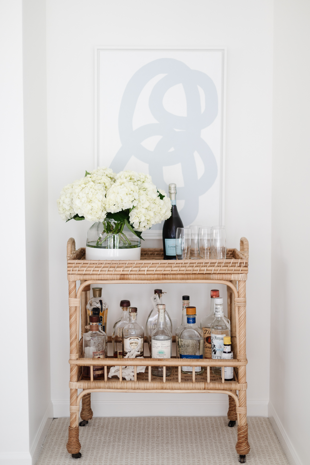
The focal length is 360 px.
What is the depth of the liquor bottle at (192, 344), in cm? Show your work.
Opposite edges: (191, 306), (191, 373)
Real size ≈ 29.3 cm
Apparent size = 373 - 306 = 67 px
Distance = focal length * real size / apparent size = 360 * 29.3 / 67 = 157.4 cm
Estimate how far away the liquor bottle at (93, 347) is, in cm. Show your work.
Opposite edges: (94, 315), (93, 379)
Real size ≈ 27.6 cm
Apparent size = sqrt((94 - 93)^2 + (379 - 315)^2) = 64 px
Distance = focal length * real size / apparent size = 360 * 27.6 / 64 = 155.2 cm
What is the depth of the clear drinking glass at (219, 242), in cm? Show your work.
Opposite edges: (218, 226), (218, 259)
Real size ≈ 13.5 cm
Apparent size = 259 - 226 = 33 px
Distance = focal length * real size / apparent size = 360 * 13.5 / 33 = 147.3 cm
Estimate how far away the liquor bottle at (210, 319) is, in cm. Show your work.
Opposite edges: (216, 289), (205, 358)
Real size ≈ 31.1 cm
Apparent size = sqrt((216 - 205)^2 + (358 - 289)^2) = 70 px
Distance = focal length * real size / apparent size = 360 * 31.1 / 70 = 159.9 cm
